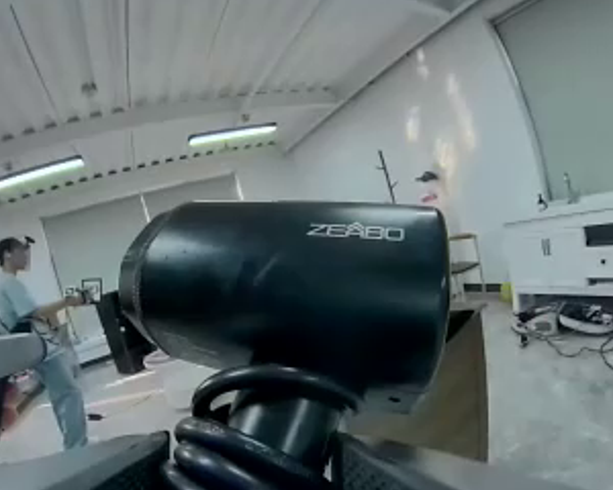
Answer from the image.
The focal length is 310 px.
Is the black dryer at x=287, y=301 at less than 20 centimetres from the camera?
yes
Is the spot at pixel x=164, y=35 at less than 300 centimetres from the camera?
yes
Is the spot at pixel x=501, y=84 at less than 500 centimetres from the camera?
yes
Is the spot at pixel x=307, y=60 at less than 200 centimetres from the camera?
no
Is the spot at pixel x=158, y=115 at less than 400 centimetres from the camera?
yes
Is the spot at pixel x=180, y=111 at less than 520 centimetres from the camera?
yes
